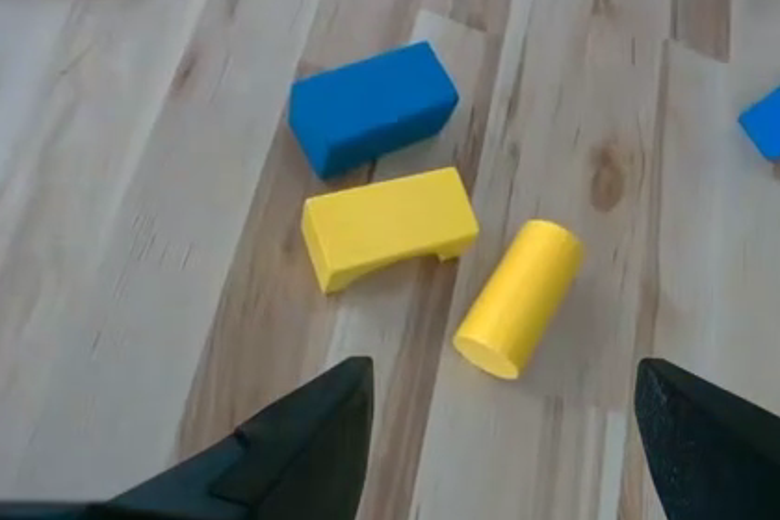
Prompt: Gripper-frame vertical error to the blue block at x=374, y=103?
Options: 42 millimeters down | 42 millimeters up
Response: 42 millimeters up

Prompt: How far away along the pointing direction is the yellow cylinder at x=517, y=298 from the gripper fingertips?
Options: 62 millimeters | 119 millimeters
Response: 119 millimeters

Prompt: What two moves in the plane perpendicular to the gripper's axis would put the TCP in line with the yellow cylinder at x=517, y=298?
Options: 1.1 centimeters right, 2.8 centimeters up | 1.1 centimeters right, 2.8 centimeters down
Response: 1.1 centimeters right, 2.8 centimeters down

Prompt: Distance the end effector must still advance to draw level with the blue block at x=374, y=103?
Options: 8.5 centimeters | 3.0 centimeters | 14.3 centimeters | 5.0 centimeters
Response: 14.3 centimeters

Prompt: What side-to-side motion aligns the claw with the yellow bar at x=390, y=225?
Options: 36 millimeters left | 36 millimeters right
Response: 36 millimeters left

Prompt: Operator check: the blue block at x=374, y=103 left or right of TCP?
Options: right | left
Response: left

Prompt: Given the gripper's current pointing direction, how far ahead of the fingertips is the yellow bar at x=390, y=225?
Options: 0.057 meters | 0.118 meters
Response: 0.118 meters

